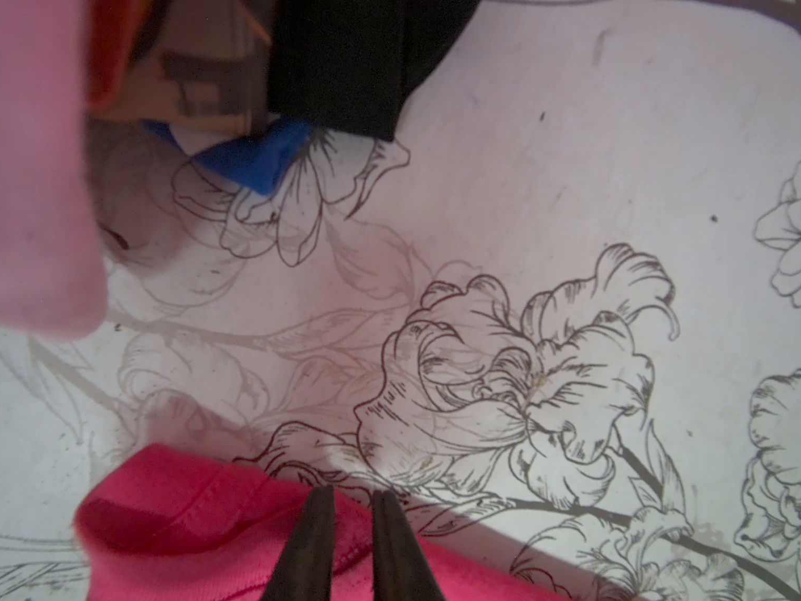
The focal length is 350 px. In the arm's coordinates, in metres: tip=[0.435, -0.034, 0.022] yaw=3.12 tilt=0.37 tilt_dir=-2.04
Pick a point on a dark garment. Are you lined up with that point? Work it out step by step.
Dark garment: at (355, 51)
Spot straight below the gripper: (355, 497)
Error right in the image ≈ -0.001 m
Error up in the image ≈ 0.100 m
Image right, in the arm's axes = (cos(yaw), sin(yaw)) = (cos(3.12), sin(3.12)) = (-1.000, 0.022)
Image up, in the arm's axes = (-sin(yaw), cos(yaw)) = (-0.022, -1.000)
Move = error right × image right + error up × image up = -0.001 × (-1.000, 0.022) + 0.100 × (-0.022, -1.000) = (-0.001, -0.100) m
Target = tip + move = (0.435, -0.034) + (-0.001, -0.100) = (0.434, -0.134) m
Length of the move = √((-0.001)² + (-0.100)²) = 0.100 m
Lined up (within 0.02 m)? 0.100 ≥ 0.02, so no
